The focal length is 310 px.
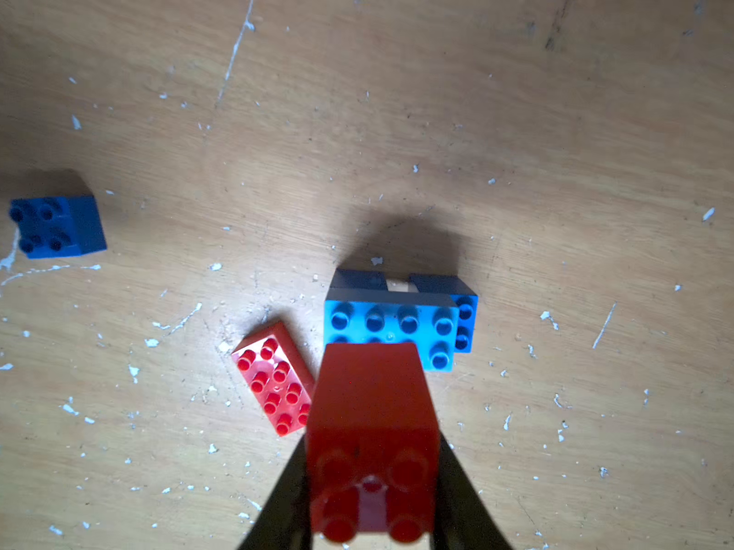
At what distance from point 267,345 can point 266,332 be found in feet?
0.043

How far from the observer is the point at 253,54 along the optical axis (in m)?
0.167

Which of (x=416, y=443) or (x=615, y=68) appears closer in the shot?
(x=416, y=443)

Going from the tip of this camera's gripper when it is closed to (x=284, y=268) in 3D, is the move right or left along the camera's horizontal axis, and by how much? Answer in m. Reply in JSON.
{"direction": "left", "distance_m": 0.052}

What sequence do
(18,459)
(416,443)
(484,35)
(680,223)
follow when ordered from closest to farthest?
(416,443) → (484,35) → (680,223) → (18,459)

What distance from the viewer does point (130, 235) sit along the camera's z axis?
7.44 inches

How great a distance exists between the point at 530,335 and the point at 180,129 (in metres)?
0.248

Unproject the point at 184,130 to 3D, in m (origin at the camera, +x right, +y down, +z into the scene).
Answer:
(-0.105, -0.078, 0.175)

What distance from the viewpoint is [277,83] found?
171 millimetres

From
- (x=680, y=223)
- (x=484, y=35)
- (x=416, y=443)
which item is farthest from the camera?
(x=680, y=223)

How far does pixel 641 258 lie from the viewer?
198 mm

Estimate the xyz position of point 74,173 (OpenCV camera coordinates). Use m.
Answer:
(-0.174, -0.057, 0.180)

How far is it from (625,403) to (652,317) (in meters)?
0.061

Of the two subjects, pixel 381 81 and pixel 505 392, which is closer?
pixel 381 81

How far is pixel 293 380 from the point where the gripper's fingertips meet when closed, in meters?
0.109

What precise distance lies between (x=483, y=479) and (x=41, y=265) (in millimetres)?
334

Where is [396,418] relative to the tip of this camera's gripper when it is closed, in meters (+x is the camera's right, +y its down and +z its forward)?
(0.008, -0.019, -0.024)

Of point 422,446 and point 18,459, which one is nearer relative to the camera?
point 422,446

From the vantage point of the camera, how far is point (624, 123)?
17.9cm

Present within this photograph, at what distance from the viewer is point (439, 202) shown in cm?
18.8

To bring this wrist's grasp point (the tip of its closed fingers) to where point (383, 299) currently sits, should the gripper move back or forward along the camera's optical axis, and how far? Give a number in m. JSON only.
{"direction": "forward", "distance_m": 0.050}

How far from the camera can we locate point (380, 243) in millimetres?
193

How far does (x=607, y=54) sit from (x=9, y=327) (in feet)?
1.312

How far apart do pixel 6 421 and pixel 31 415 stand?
2.0 cm

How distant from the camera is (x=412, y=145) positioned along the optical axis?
7.08 inches

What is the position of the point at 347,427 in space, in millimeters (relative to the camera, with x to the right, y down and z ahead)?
(-4, 32, 69)

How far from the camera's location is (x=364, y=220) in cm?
18.9
